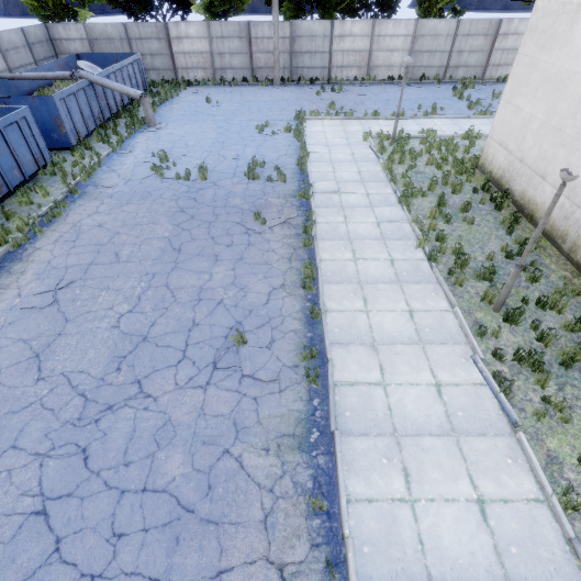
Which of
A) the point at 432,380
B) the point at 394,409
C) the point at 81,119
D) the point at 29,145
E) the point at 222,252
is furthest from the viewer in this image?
the point at 81,119

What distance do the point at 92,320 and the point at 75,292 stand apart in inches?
50.3

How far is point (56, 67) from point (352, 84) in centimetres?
1955

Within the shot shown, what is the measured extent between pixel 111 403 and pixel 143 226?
636 centimetres

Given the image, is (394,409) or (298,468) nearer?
(298,468)

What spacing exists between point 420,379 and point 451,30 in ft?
92.7

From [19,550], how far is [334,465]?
4.58m

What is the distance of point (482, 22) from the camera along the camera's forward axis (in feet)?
80.3

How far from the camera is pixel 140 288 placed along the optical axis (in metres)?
8.88

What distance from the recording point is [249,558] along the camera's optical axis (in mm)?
4718

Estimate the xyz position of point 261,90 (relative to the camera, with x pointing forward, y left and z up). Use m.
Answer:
(24.78, 2.04, 14.12)

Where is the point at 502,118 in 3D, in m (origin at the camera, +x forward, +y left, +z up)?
(12.64, -7.56, 6.16)

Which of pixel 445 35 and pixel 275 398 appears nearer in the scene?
pixel 275 398

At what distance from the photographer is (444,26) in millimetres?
24631

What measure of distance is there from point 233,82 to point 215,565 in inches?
1123

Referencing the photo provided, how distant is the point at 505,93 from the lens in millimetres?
12447

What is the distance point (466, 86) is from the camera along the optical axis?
24.2 m

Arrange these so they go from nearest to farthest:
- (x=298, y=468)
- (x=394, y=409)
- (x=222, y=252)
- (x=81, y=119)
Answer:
(x=298, y=468) < (x=394, y=409) < (x=222, y=252) < (x=81, y=119)

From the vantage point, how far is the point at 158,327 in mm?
7873

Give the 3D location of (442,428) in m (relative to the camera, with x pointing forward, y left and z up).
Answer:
(6.11, -2.61, -2.39)

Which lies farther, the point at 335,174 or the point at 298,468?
the point at 335,174

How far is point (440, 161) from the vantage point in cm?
1495

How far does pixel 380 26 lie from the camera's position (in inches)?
973
